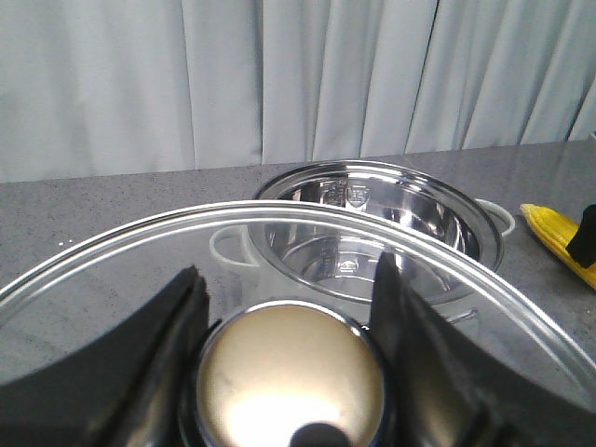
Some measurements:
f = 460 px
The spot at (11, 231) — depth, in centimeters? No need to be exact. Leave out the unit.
61
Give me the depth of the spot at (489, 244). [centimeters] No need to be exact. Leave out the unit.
41
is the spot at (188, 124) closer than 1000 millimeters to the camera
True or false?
True.
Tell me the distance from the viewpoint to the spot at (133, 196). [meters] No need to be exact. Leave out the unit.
0.70
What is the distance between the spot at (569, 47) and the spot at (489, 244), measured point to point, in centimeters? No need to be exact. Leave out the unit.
64
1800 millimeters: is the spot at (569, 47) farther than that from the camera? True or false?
False.
